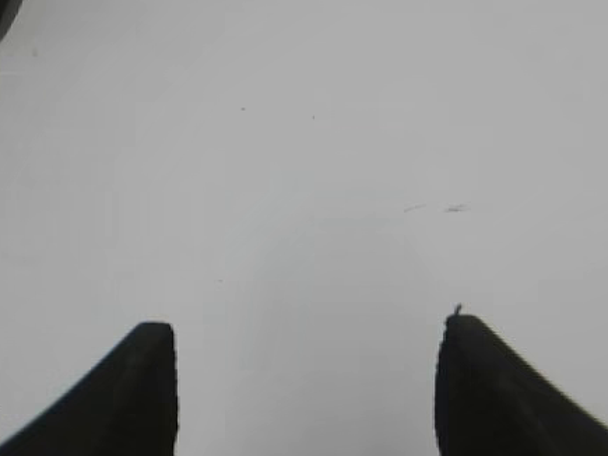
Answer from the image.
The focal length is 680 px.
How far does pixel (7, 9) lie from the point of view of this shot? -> 44.6 centimeters
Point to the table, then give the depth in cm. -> (329, 132), 41.3 centimeters
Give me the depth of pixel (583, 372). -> 34.3 centimeters
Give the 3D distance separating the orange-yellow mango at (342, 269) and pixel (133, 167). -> No orange-yellow mango in view, so I can't say.
